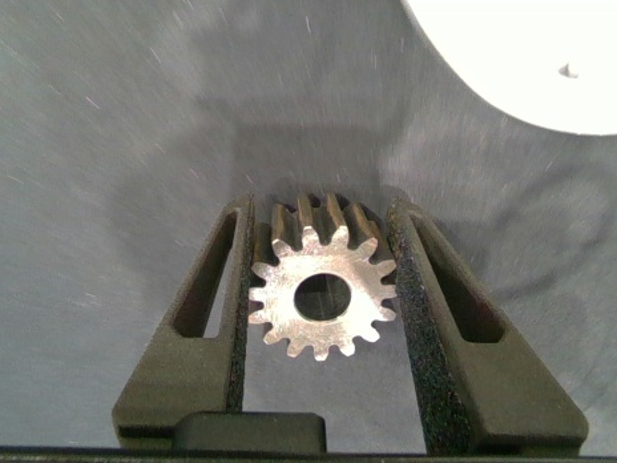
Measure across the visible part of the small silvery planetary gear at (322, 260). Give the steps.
Real span ≈ 4.8 cm
Opposite edges: (322, 205), (322, 359)
Span in the image = 359 − 205 = 154 px
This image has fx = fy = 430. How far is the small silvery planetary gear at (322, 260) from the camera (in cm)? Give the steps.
Distance = focal length × real span / span in the image = 430 × 4.8 / 154 = 13.4 cm
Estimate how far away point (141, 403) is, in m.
0.066
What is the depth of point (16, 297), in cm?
14.7
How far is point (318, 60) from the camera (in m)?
0.123
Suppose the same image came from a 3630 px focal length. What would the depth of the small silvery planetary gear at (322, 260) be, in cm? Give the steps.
Distance = focal length × real span / span in the image = 3630 × 4.8 / 154 = 113.1 cm
